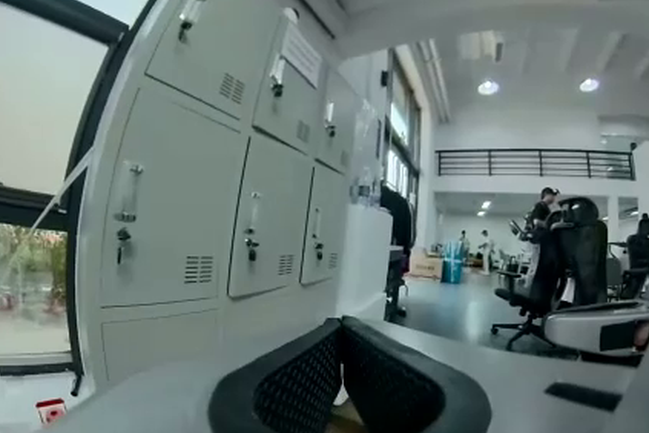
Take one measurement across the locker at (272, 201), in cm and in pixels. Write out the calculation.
Real size ≈ 44.3 cm
Endpoints: (262, 291), (280, 143)
Apparent size = √((280 − 262)² + (291 − 143)²) = 149 px
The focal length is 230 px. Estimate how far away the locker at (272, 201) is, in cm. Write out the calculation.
Distance from the camera = focal length × real size ÷ apparent size = 230 × 44.3 ÷ 149 = 68.4 cm
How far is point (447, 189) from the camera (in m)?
5.326
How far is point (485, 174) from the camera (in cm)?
504.9
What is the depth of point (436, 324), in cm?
200.2
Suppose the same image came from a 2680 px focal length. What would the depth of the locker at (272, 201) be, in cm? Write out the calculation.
Distance from the camera = focal length × real size ÷ apparent size = 2680 × 44.3 ÷ 149 = 796.8 cm
